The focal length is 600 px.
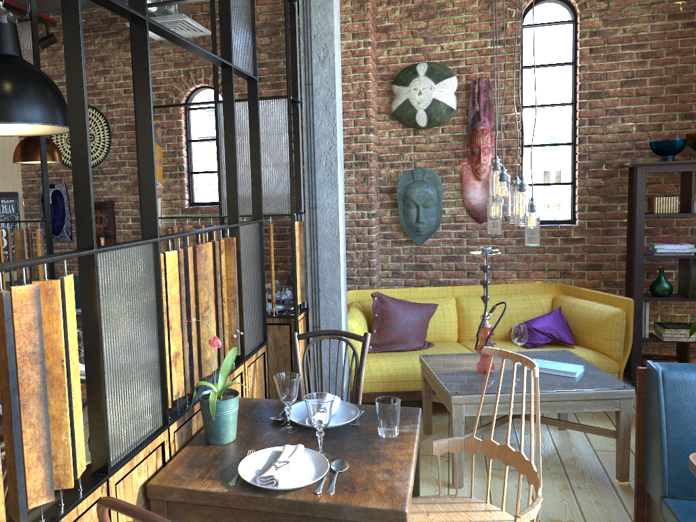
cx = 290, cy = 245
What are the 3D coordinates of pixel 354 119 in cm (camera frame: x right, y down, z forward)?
(49, -99, 468)

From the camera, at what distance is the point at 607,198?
4589 mm

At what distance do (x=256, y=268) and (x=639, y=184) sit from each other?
9.87 feet

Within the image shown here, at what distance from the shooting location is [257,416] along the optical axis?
7.32ft

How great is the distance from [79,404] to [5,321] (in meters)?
0.36

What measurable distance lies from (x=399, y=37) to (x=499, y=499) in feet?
11.5

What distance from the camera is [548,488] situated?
3057 mm

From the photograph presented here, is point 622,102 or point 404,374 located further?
point 622,102

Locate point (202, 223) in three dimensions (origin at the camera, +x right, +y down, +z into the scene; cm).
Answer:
(-81, -20, 547)

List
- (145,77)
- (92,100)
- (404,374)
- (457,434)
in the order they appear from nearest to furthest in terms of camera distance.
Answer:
(145,77)
(457,434)
(404,374)
(92,100)

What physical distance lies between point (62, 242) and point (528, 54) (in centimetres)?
452

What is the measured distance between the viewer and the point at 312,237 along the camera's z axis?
12.0 feet

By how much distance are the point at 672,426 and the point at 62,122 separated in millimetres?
2707

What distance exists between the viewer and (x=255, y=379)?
109 inches

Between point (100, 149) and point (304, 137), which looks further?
point (100, 149)

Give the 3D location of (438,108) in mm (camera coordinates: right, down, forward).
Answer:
(1163, -1083, 4732)

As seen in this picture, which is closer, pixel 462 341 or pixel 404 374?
pixel 404 374

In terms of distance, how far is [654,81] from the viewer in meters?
4.43

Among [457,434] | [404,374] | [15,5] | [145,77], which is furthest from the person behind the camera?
[15,5]

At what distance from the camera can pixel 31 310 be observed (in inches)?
51.8

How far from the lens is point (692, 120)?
173 inches

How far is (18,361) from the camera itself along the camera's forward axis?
1.30m

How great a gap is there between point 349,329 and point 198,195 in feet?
7.52
